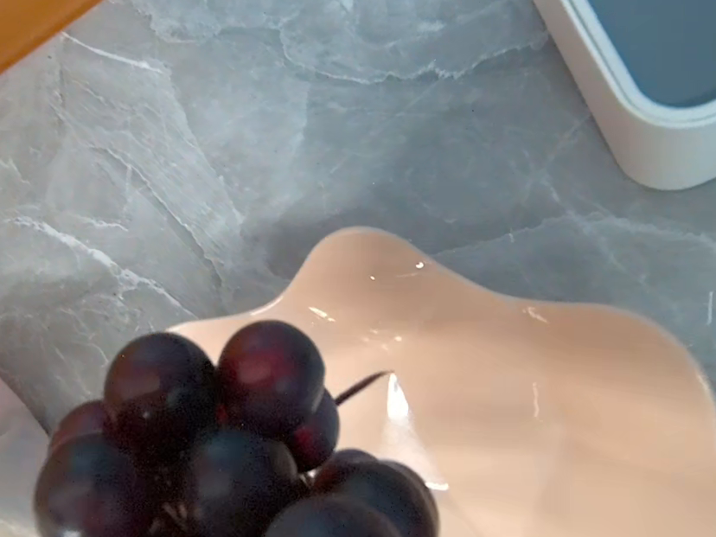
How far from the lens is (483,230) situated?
26.8cm

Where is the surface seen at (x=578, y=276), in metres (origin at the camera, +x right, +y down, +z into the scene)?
(0.084, 0.003, 0.252)

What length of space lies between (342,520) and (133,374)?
0.041m

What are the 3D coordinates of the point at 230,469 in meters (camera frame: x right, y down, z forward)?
(-0.019, 0.027, 0.083)

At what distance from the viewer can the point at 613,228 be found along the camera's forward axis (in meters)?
0.251

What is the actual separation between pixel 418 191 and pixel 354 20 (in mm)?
100

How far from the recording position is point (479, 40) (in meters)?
0.287

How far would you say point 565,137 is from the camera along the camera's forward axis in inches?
10.40

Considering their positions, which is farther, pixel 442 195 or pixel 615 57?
pixel 442 195

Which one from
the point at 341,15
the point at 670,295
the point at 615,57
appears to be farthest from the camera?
the point at 341,15

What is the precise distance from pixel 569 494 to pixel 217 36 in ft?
0.957

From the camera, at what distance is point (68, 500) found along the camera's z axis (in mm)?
78

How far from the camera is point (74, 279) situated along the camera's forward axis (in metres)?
0.354

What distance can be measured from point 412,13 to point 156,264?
0.189m

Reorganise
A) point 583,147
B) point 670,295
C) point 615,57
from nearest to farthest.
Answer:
1. point 615,57
2. point 670,295
3. point 583,147

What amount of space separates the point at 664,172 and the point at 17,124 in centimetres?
41.4

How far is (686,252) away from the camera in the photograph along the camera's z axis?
0.791 ft

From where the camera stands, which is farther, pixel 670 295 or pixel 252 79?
pixel 252 79

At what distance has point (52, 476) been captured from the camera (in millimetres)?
81

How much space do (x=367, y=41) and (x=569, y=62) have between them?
3.98 inches

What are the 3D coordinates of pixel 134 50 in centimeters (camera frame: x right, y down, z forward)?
(-15.3, -13.9, 37.5)

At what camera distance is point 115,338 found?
1.089 ft
